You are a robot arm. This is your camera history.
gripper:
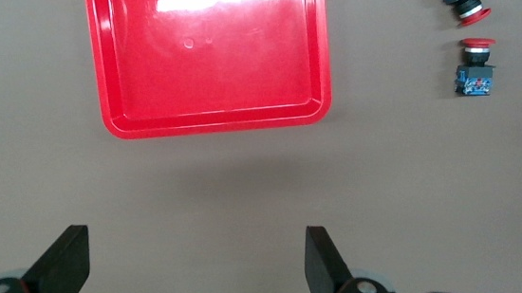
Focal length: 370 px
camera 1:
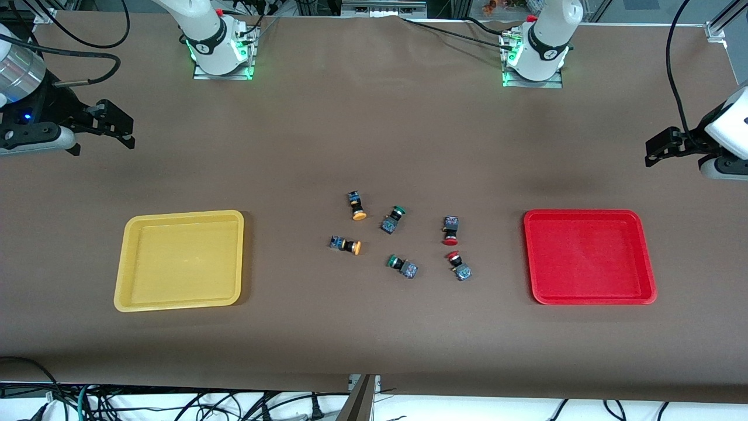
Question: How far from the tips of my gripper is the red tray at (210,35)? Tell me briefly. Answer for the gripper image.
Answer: Estimated at 40 cm.

